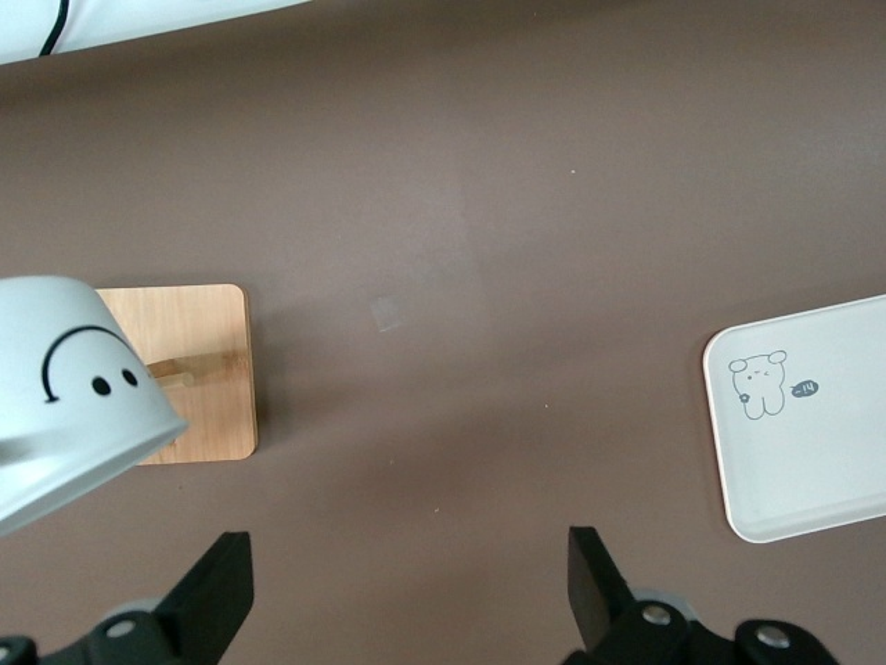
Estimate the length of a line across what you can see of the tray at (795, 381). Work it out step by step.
Actual size ≈ 21.7 cm
Edge pixels: (791, 316), (825, 528)
Size in the image = √((825 - 791)² + (528 - 316)²) = 215 px
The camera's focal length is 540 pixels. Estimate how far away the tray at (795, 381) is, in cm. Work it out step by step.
Distance = focal length · actual size / size in the image = 540 · 21.7 / 215 = 54.5 cm
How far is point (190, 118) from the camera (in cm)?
46.9
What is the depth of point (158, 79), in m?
0.465
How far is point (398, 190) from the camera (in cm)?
48.5
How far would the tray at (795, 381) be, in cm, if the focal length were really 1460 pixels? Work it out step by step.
Distance = focal length · actual size / size in the image = 1460 · 21.7 / 215 = 147.4 cm
